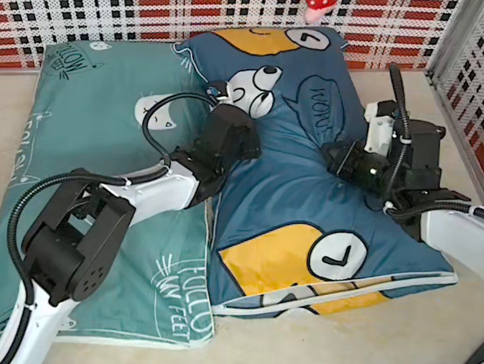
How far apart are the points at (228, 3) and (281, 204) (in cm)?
49.6
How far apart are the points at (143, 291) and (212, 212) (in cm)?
19.7
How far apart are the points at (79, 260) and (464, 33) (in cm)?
98.8
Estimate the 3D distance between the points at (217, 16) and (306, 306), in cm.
64.2
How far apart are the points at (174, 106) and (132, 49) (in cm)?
19.0
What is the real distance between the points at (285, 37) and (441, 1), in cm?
35.6
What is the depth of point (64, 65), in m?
1.140
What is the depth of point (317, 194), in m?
0.843
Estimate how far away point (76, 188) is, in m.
0.610
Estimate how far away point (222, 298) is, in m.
0.851
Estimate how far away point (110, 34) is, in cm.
123.0
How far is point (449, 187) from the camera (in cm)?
73.0
